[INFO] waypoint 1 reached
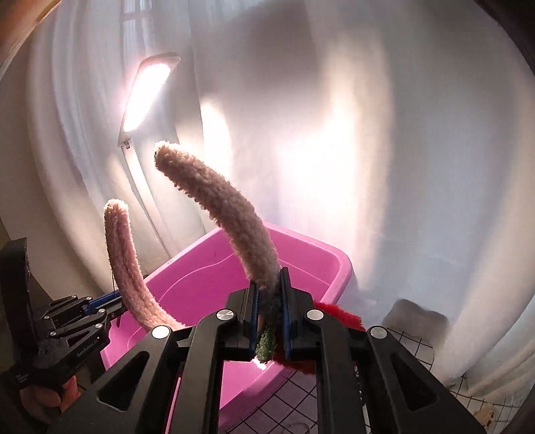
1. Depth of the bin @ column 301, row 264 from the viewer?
About 340 mm
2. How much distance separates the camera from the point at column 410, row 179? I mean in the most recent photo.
About 207 mm
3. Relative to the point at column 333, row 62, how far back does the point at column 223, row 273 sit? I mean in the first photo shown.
About 240 mm
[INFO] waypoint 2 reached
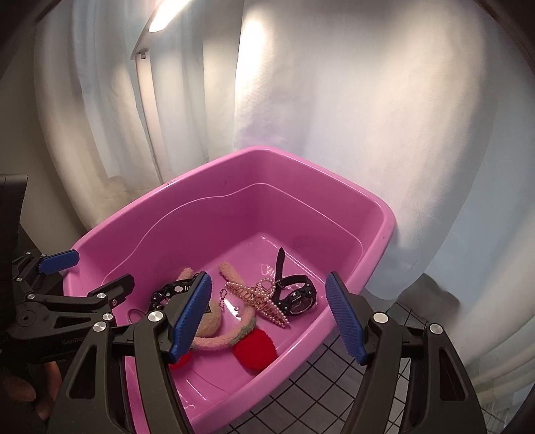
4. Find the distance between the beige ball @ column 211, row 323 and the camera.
About 270 mm
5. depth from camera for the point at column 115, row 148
About 362 mm
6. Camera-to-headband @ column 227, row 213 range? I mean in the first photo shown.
About 85 mm
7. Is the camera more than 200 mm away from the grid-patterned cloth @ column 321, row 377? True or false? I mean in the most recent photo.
True
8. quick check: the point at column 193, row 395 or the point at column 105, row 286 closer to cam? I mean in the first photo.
The point at column 193, row 395
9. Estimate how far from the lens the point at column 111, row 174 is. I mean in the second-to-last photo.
About 381 mm
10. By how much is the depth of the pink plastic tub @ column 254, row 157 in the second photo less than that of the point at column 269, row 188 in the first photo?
69 mm
